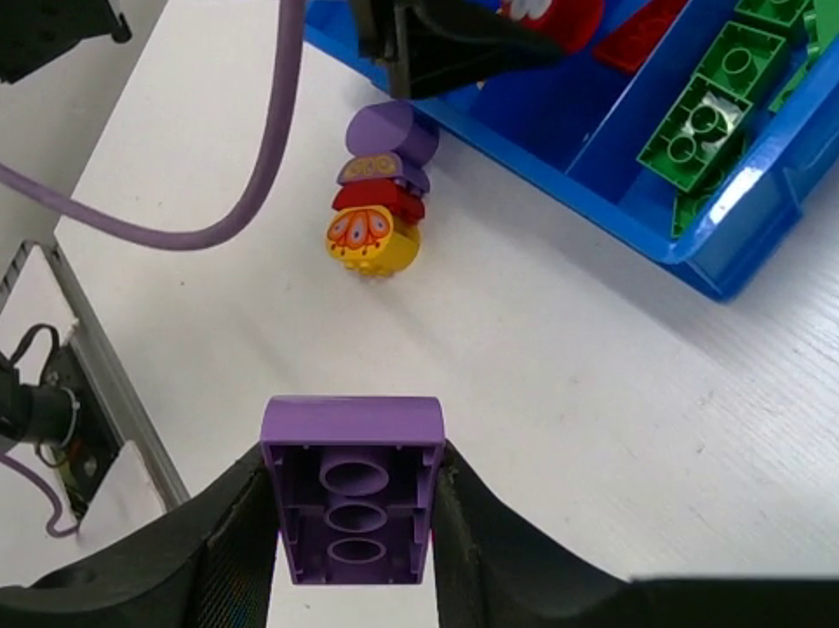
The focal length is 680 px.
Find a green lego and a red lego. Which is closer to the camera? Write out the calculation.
Green lego: pixel (744, 63), depth ≈ 33.5 cm
Red lego: pixel (364, 193), depth ≈ 47.9 cm
Depths: 33.5 < 47.9
Answer: green lego
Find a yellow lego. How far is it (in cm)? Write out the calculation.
Pixel: (369, 239)
Opposite edges: (356, 270), (389, 211)
Size in the image = sqrt((389 - 356)^2 + (270 - 211)^2) = 68 px
True size ≈ 4.7 cm
Distance from the camera = focal length * true size / size in the image = 680 * 4.7 / 68 = 47.0 cm
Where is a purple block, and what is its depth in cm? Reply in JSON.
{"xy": [392, 126], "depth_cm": 47.5}
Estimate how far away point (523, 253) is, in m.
0.426
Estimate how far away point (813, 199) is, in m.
0.326
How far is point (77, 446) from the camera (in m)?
0.728
